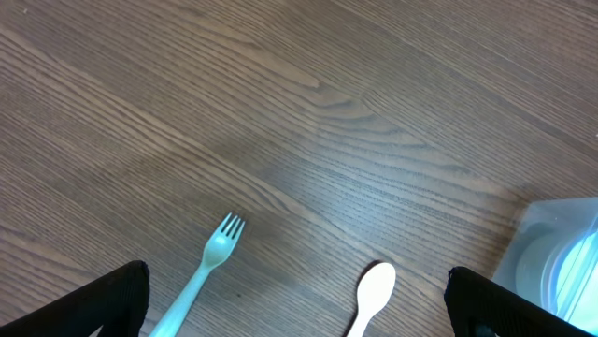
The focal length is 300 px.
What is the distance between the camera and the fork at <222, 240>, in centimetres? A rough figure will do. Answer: 30 centimeters.
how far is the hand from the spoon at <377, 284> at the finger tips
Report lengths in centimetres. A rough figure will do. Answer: 24 centimeters.
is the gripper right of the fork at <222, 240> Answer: Yes.
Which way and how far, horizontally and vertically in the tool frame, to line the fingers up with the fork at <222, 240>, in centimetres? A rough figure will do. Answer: 8 centimeters to the left, 12 centimeters down.
